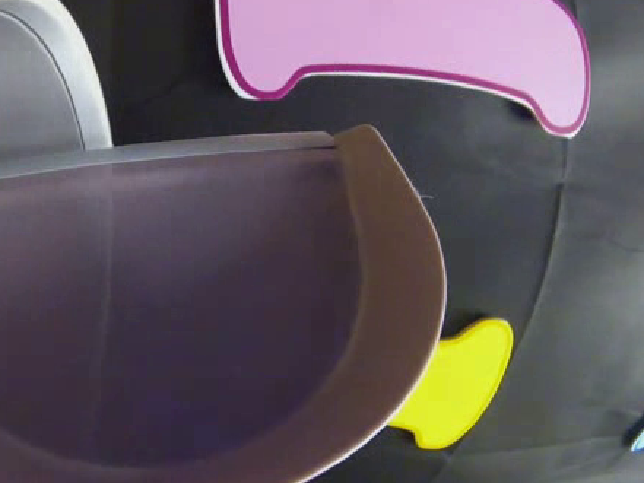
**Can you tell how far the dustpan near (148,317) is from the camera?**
14.3 centimeters

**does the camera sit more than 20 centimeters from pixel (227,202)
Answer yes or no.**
No

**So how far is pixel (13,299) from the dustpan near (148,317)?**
4.8 centimeters

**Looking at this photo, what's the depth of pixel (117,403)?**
12.8 centimeters

